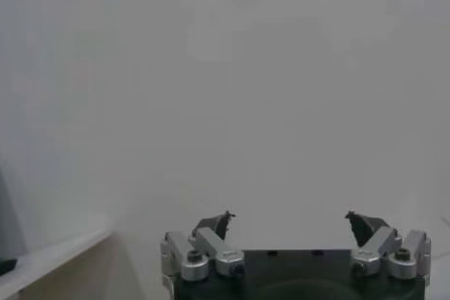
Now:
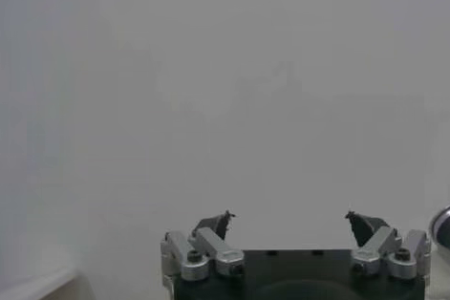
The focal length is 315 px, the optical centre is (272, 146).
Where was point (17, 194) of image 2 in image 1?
[51, 156]
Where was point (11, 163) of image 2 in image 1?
[44, 126]
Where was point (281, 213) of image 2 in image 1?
[307, 173]
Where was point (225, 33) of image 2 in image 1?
out of view
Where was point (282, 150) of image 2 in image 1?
[308, 109]
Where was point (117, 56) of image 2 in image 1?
[141, 16]
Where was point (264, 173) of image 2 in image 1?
[290, 133]
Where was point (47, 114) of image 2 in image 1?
[75, 76]
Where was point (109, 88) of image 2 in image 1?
[134, 49]
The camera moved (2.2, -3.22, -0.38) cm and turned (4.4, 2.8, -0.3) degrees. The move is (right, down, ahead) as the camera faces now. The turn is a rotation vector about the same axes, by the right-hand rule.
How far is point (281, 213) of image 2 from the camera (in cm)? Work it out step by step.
In image 1: (307, 173)
Lens distortion: small
With the camera's turn undone = (307, 173) rotated by (-4.4, -2.8, 0.3) degrees = (292, 198)
Shift in y = 198 − 213 = -15 px
Pixels from centre = 198 − 146 = 52 px
Depth = (focal length × move down − pixels from centre × move ahead) ÷ shift = (315 × (-3.22) − 52 × (-0.38)) ÷ (-15) = (-1014.3 − (-19.76)) ÷ (-15) = -994.54 ÷ (-15) = 66.3 cm
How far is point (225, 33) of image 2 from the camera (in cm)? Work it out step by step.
In image 1: out of view, so can't triangulate
Depth ≈ 62.9 cm
